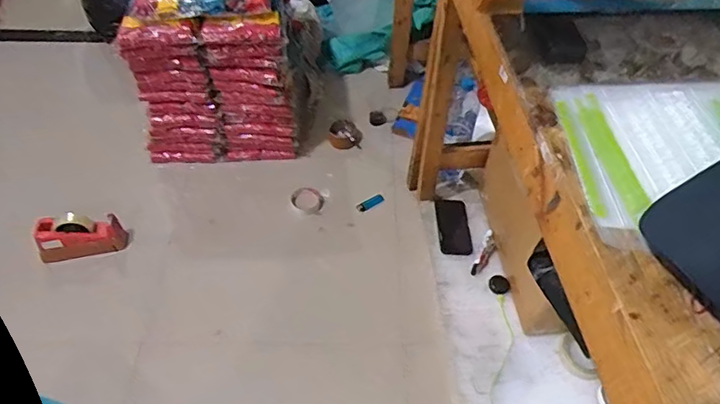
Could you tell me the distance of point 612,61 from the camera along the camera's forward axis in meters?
0.687

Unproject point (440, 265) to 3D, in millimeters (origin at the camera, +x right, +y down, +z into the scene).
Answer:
(192, 152, 1287)

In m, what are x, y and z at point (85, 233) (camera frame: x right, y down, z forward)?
(-0.646, 0.074, 1.266)

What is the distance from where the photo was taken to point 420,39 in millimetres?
1662

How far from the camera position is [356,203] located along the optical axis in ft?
4.828

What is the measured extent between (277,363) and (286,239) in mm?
316

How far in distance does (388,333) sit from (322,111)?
2.533 ft

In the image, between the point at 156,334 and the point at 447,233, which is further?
the point at 447,233

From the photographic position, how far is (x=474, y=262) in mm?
1287

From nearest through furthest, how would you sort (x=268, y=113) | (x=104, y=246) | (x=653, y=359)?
1. (x=653, y=359)
2. (x=104, y=246)
3. (x=268, y=113)

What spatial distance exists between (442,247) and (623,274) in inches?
32.43

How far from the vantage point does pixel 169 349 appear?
1.176 meters

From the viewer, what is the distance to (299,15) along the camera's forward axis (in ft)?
5.217

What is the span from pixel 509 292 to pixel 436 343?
20.9 centimetres

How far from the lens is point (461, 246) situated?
4.331 ft

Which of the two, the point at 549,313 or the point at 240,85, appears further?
the point at 240,85

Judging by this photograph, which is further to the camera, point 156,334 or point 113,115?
point 113,115

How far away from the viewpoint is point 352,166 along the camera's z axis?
159.5 centimetres

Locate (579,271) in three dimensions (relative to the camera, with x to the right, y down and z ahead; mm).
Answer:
(233, 74, 572)

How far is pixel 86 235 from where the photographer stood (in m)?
1.267

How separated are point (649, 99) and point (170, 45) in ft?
3.279

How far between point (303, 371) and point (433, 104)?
2.207 ft

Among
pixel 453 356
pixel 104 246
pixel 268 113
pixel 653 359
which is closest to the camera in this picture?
pixel 653 359
